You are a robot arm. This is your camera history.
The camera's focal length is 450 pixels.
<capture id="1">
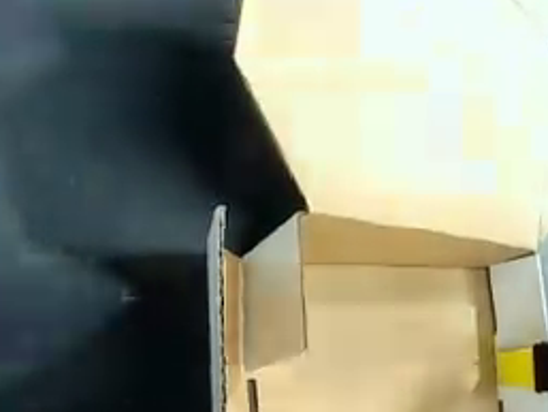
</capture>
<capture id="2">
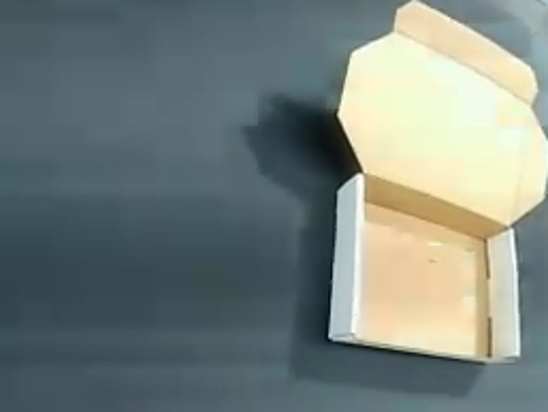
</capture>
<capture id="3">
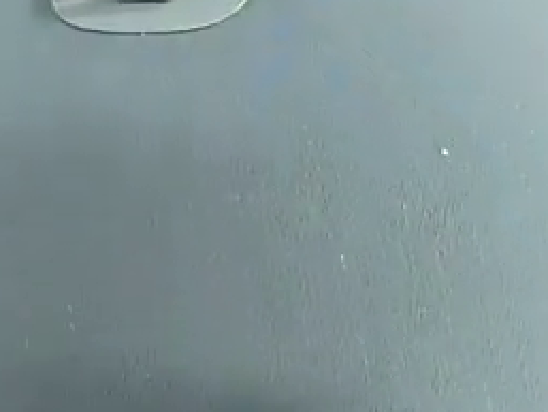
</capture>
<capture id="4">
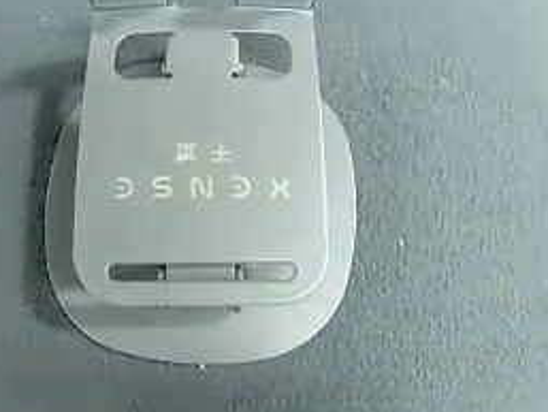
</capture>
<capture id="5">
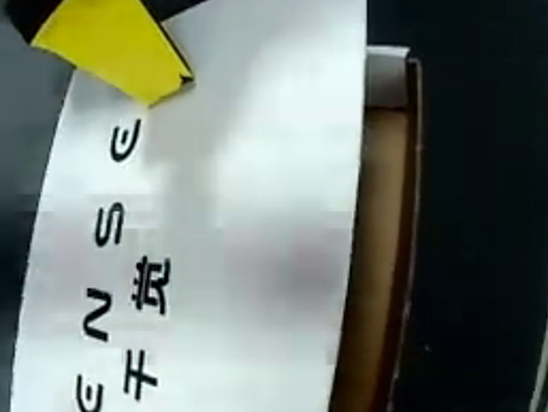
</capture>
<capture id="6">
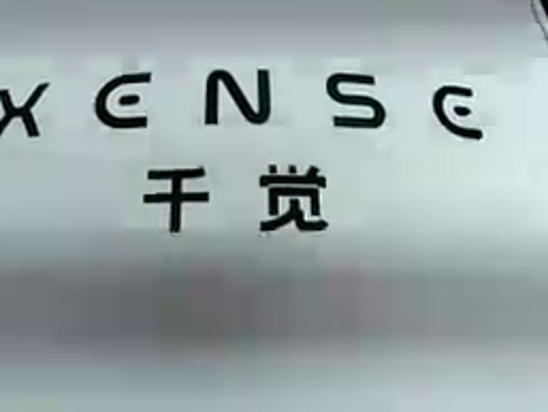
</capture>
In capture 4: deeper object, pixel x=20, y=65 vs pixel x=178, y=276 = pixel x=20, y=65
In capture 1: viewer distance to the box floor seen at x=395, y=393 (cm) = 19
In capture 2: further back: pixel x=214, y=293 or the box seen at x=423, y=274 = box seen at x=423, y=274
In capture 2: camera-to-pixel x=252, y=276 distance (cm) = 37
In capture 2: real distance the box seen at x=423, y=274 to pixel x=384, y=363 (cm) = 10
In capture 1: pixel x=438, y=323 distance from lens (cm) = 23
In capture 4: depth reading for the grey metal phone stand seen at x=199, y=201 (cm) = 10
